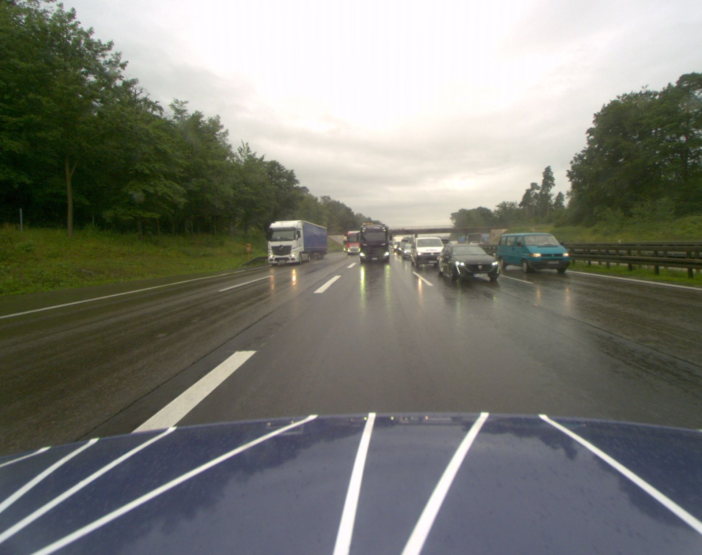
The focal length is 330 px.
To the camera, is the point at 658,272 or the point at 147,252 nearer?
the point at 658,272

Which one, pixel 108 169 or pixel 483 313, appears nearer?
pixel 483 313

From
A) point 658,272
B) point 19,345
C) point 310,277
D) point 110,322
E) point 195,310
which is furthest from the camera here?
point 310,277

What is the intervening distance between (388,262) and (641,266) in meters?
17.2

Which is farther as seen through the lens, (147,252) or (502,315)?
(147,252)

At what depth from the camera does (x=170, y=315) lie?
9.08 metres

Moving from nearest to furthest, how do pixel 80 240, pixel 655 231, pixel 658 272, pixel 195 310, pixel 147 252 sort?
pixel 195 310, pixel 658 272, pixel 80 240, pixel 147 252, pixel 655 231

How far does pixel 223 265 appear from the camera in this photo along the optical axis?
94.3 ft

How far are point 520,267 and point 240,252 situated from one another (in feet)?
97.7

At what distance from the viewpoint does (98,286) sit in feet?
55.6

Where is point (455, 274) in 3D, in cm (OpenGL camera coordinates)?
(408, 14, -1273)

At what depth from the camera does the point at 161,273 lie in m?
21.5

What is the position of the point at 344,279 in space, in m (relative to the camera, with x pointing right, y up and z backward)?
(-0.23, -0.06, -15.67)

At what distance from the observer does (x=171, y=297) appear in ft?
40.6

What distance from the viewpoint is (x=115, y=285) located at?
17.7 metres

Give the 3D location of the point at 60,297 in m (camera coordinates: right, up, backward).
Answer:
(-10.95, -0.71, -13.57)

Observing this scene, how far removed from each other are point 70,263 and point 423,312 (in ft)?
60.7

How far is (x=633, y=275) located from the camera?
1301cm

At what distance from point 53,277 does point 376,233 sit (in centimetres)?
2081

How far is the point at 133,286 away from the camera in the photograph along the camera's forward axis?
19.3 metres

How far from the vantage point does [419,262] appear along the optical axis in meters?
20.5

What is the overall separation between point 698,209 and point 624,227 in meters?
9.80

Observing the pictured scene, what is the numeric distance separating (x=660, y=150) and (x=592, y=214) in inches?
830
